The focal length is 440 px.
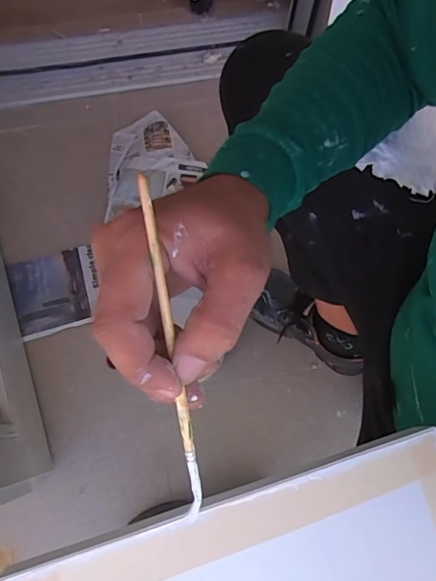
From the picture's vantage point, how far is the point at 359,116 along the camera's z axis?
32.2cm

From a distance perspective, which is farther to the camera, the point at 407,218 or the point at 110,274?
the point at 407,218

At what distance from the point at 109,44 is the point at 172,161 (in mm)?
326

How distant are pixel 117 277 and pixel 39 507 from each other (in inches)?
27.95

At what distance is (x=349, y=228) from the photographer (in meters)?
0.455

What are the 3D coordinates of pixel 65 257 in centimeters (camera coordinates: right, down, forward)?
(-29.8, -6.5, 85.7)

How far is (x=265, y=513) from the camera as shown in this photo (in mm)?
240

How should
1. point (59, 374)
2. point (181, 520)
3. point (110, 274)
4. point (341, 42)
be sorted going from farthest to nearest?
point (59, 374)
point (341, 42)
point (181, 520)
point (110, 274)

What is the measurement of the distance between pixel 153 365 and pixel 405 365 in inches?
10.45

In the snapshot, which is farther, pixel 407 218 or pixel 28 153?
pixel 28 153

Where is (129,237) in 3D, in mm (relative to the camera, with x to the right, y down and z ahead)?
(-40, -24, 196)

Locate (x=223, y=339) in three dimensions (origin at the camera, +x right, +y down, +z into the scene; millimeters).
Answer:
(3, 22, 196)

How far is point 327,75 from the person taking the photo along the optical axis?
1.017 feet

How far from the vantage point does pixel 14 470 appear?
0.596 m

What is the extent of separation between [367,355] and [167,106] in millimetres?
738

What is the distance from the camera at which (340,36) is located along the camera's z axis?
0.335 m

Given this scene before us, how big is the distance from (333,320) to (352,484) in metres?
0.445

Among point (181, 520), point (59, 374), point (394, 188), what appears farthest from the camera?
point (59, 374)

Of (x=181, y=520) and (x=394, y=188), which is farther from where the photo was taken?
(x=394, y=188)

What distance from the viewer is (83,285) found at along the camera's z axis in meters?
0.840

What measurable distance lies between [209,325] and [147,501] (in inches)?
25.90

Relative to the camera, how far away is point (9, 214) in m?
0.893

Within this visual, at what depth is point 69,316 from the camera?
81.4 cm
